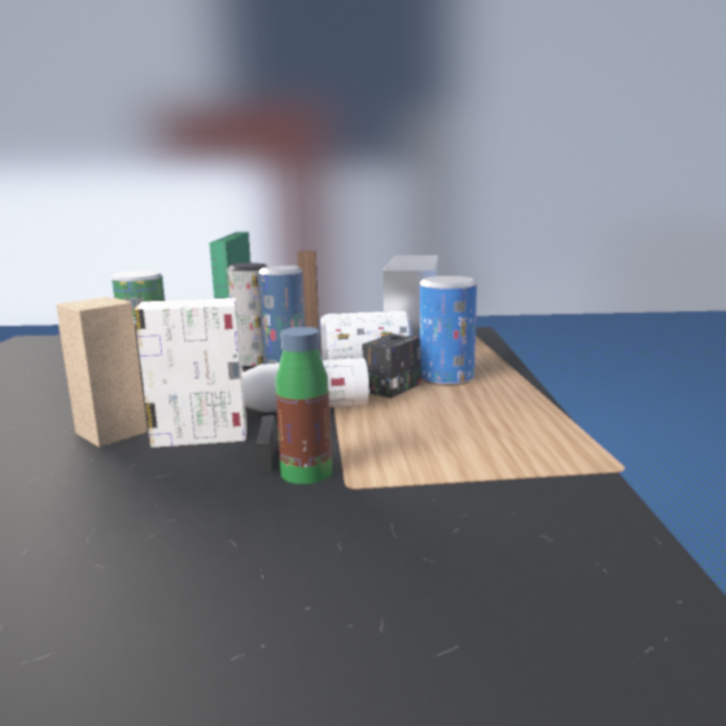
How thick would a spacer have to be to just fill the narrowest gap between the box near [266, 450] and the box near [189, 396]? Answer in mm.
About 22 mm.
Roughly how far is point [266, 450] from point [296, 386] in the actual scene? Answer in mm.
About 72 mm.
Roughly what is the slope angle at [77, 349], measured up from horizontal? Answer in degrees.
About 90°.
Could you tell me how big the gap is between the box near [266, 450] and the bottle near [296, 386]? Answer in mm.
About 8 mm.
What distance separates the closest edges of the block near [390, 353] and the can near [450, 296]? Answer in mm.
About 7 mm.
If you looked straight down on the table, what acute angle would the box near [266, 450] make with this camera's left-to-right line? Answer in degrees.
About 86°.
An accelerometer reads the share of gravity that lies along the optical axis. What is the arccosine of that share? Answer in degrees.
About 74°.
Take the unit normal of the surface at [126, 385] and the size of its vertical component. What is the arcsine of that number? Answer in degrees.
About 0°.
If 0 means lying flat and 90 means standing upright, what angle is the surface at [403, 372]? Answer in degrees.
About 90°.
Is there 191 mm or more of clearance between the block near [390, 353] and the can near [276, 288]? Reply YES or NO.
NO.
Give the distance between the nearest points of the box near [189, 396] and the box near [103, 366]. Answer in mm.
About 13 mm.
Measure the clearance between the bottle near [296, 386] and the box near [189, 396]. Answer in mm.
About 74 mm.
